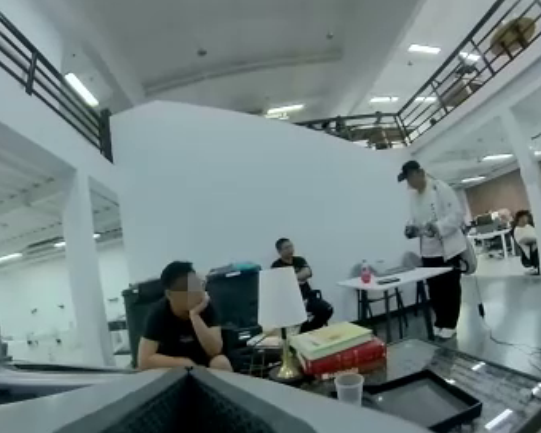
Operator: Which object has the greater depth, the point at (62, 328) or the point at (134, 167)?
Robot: the point at (62, 328)
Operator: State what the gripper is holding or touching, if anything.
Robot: Nothing that can be seen.
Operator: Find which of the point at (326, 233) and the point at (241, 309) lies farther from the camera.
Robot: the point at (326, 233)
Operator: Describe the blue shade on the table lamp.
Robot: The lampshade is white, not blue.
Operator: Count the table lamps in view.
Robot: One.
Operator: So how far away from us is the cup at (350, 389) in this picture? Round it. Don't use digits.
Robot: fifty centimetres
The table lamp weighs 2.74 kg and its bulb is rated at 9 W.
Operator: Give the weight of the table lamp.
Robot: The table lamp weighs 2.74 kg.
